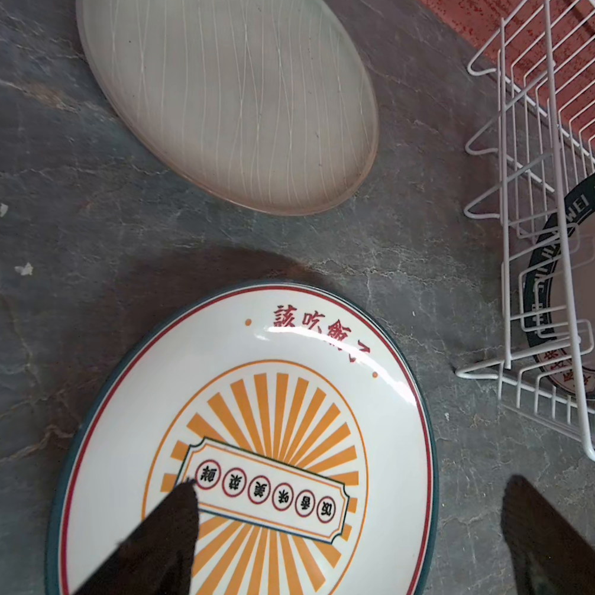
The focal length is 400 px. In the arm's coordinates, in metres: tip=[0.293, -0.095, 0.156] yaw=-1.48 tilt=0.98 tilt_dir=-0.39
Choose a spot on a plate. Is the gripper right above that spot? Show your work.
Plate: at (262, 400)
Where the gripper would land: (199, 464)
Offset right in the picture ≈ 0.031 m
Offset up in the picture ≈ 0.029 m
Picture right, in the arm's axes = (cos(yaw), sin(yaw)) = (cos(-1.48), sin(-1.48)) = (0.091, -0.996)
Picture up, in the arm's axes = (-sin(yaw), cos(yaw)) = (0.996, 0.091)
Move = offset right × picture right + offset up × picture up = 0.031 × (0.091, -0.996) + 0.029 × (0.996, 0.091) = (0.032, -0.028) m
New position = tip + move = (0.293, -0.095) + (0.032, -0.028) = (0.325, -0.123) m
Length of the move = √(0.032² + (-0.028)²) = 0.043 m
Lined up (within 0.02 m)? 0.043 ≥ 0.02, so no
